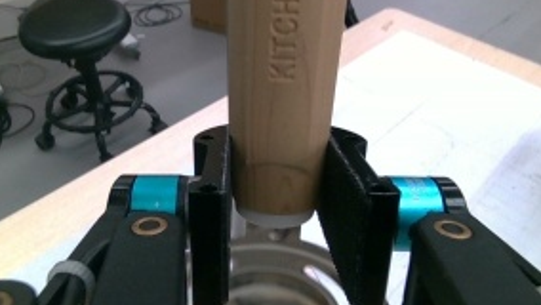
### Next, the distance between the spot at (37, 79) and the spot at (214, 23). Report lengths in feet.
Around 2.6 ft, point to point.

### Quick one: depth of the spot at (40, 269)? Report lengths in feet.
It's 1.2 ft away.

### how about the spot at (103, 12), is it farther than 6 ft from the camera
no

### Please report the distance between the lens and the spot at (214, 23). Report lengths in feet.
Maybe 6.1 ft.

### Please identify which of the spot at (37, 79) and the spot at (4, 4) is nearest the camera.
The spot at (37, 79) is the nearer one.

### Between the spot at (136, 42) and the spot at (4, 4), how far is it? Report lengths in feet.
Looks like 3.1 ft.

### Find the real distance, not the image one, between the spot at (103, 12) and the spot at (40, 269). Report lengths in feet.
Around 3.1 ft.

### What's the depth to the spot at (181, 75)? Report lengths in feet.
It's roughly 5.5 ft from the lens.

